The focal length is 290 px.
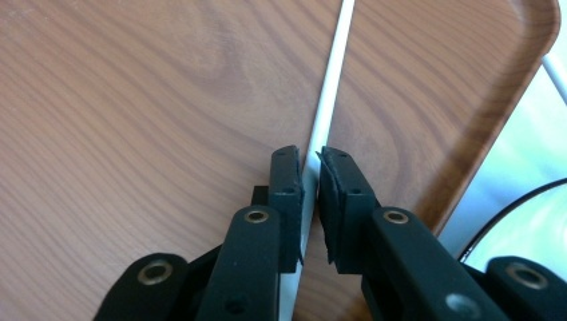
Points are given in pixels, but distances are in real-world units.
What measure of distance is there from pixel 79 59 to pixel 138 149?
0.144 feet

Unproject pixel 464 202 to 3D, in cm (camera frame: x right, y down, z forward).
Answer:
(7.8, 1.8, 12.4)

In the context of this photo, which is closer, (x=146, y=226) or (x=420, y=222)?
(x=420, y=222)

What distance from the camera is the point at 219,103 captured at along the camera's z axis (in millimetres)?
116

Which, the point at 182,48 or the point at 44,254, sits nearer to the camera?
the point at 44,254

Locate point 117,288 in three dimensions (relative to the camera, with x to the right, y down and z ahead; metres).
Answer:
(-0.031, 0.024, 0.054)

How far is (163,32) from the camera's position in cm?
12.0

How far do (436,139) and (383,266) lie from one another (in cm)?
8.4

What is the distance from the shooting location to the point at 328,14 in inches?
5.23

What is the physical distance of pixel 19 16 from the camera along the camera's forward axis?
11.3cm

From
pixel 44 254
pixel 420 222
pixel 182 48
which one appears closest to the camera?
pixel 420 222

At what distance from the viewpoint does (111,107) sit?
0.361 feet

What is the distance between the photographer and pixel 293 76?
0.404 feet

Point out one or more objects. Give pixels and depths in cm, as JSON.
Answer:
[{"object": "chopstick", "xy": [330, 80], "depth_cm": 12.4}]

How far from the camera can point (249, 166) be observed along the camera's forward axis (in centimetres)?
11.2

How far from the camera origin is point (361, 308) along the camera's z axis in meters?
0.10

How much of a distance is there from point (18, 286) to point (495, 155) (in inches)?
7.48
